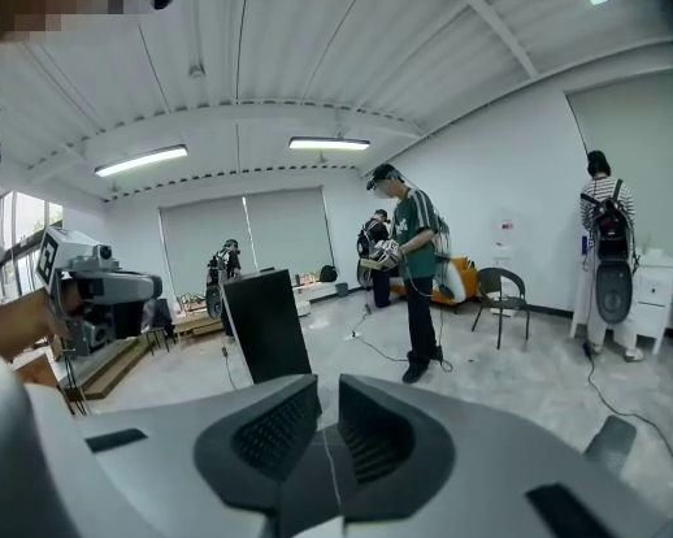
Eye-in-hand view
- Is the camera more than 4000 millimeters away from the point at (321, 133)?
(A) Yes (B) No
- B
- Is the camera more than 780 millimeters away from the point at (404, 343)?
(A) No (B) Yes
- B
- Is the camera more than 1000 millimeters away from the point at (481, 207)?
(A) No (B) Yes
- B
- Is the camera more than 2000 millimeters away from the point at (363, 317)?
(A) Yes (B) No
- A
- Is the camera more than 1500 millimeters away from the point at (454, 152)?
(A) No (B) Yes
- B
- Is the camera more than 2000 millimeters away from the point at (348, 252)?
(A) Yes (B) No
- A
